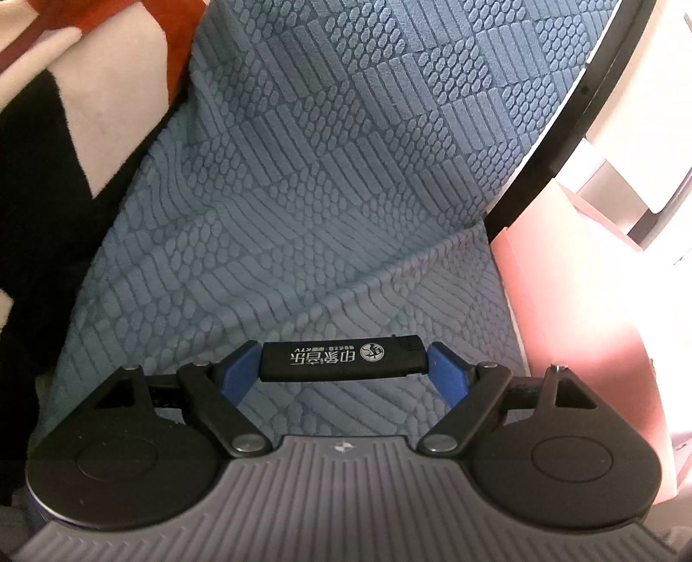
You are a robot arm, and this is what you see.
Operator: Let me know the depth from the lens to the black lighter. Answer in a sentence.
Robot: The camera is separated from the black lighter by 0.130m.
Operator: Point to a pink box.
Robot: (575, 311)
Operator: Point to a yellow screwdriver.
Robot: This photo doesn't show any yellow screwdriver.
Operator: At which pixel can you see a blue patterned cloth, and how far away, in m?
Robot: (328, 173), 0.307m
